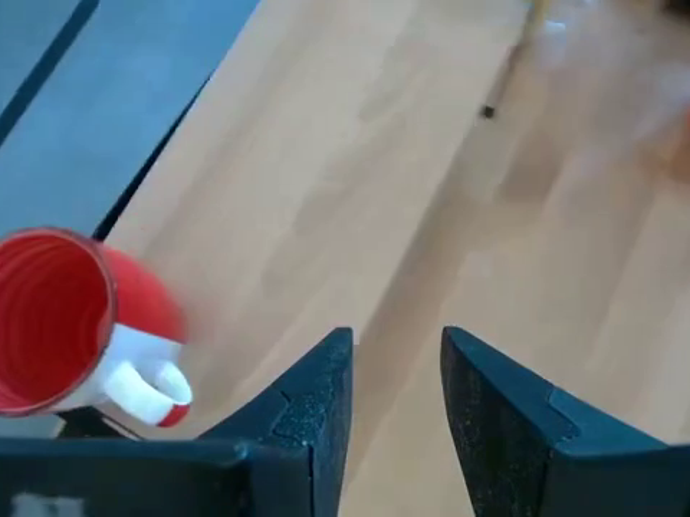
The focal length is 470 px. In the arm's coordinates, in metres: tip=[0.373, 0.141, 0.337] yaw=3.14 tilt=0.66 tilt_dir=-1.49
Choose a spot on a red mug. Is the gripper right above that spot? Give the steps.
Red mug: pixel (33, 323)
Going straight down, the gripper lands at: (389, 394)
Gap right in the image ≈ -0.195 m
Gap up in the image ≈ 0.031 m
Image right, in the arm's axes = (cos(yaw), sin(yaw)) = (cos(3.14), sin(3.14)) = (-1.000, 0.002)
Image up, in the arm's axes = (-sin(yaw), cos(yaw)) = (-0.002, -1.000)
Move = gap right × image right + gap up × image up = -0.195 × (-1.000, 0.002) + 0.031 × (-0.002, -1.000) = (0.195, -0.031) m
Goal = tip + move = (0.373, 0.141) + (0.195, -0.031) = (0.568, 0.110) m
Length of the move = √(0.195² + (-0.031)²) = 0.197 m
Lined up (within 0.02 m)? 0.197 ≥ 0.02, so no
